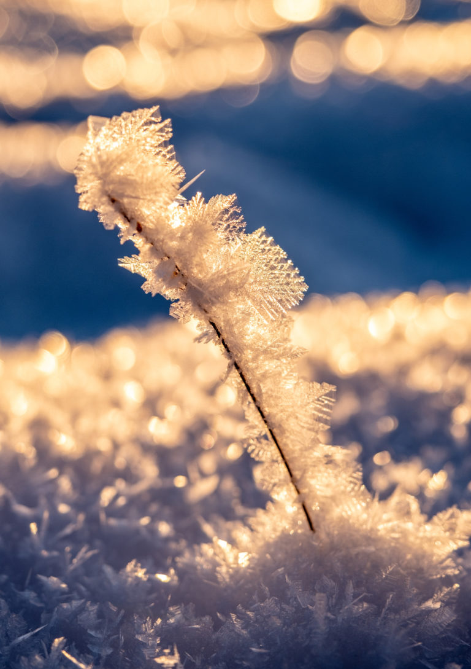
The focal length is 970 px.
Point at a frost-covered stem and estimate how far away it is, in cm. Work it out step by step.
Pixel: (236, 368)
Opposite edges: (110, 196), (313, 531)
Span in pixels = sqrt((313 - 110)**2 + (531 - 196)**2) = 392 px
True span ~ 5.6 cm
Depth = focal length * true span / span in pixels = 970 * 5.6 / 392 = 13.9 cm
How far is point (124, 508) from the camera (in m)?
0.181
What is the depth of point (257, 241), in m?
0.141
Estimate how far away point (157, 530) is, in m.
0.176
